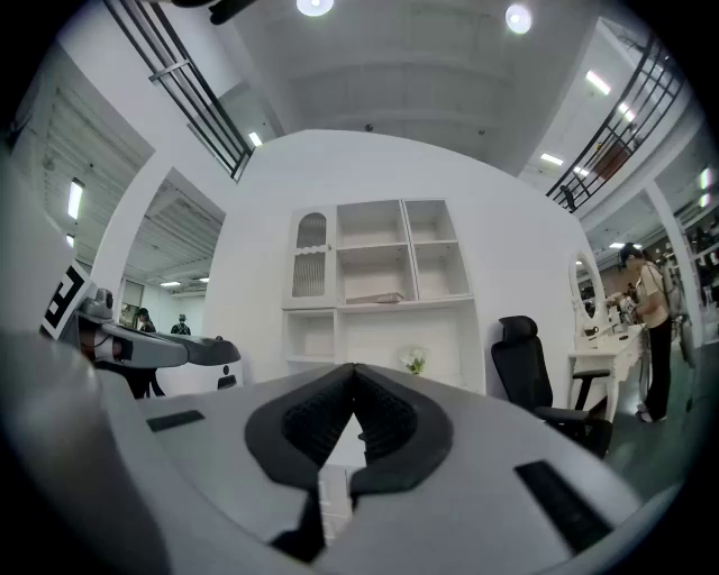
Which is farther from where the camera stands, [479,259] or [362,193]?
[362,193]

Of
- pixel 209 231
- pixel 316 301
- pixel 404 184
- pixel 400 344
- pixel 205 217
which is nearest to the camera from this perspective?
pixel 316 301

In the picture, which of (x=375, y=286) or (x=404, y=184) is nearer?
(x=375, y=286)

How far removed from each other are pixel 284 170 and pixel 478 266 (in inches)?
82.16

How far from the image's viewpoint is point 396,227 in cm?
117.6

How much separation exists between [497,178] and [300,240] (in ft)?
6.358

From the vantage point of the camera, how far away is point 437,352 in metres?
0.921

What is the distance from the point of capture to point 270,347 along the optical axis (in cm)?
103.6

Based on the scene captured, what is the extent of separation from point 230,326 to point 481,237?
6.697ft

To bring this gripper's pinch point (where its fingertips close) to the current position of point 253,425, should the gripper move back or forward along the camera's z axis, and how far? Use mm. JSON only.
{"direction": "back", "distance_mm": 67}

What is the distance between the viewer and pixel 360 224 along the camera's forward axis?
1.179 meters

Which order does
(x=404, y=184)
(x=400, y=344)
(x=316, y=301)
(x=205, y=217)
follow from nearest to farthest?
(x=316, y=301)
(x=400, y=344)
(x=404, y=184)
(x=205, y=217)

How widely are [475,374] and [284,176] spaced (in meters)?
2.286

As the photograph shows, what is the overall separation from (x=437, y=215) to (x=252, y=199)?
5.882 feet

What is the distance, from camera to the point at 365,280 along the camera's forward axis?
1098mm

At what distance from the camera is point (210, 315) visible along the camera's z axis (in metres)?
1.194

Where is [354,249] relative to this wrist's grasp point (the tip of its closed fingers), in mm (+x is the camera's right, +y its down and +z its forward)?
(-13, -234, 817)

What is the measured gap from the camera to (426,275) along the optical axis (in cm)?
106.0

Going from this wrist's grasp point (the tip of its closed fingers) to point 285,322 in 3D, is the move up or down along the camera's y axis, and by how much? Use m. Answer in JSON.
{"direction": "down", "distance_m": 0.159}

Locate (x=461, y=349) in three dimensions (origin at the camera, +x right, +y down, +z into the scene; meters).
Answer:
(0.612, 0.400, 0.876)

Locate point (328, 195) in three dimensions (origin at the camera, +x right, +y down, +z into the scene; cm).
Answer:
(-25.5, -75.3, 136.6)

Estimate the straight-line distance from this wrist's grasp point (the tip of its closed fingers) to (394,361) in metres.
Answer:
0.961

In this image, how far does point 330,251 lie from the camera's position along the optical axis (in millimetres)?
906

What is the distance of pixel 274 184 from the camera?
1.541 metres

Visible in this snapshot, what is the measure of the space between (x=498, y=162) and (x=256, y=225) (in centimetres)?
583.9

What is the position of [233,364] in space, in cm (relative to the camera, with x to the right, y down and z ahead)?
(-73.6, 48.4, 80.9)

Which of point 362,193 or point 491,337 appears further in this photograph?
point 362,193
